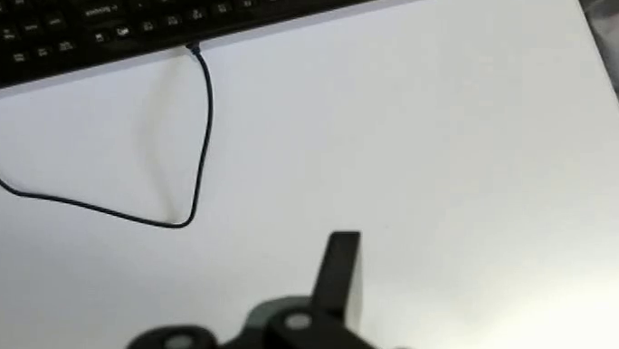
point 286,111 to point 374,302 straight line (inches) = 7.6
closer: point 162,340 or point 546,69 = point 162,340
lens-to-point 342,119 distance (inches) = 20.8
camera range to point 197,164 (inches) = 22.4
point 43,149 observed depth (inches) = 23.1
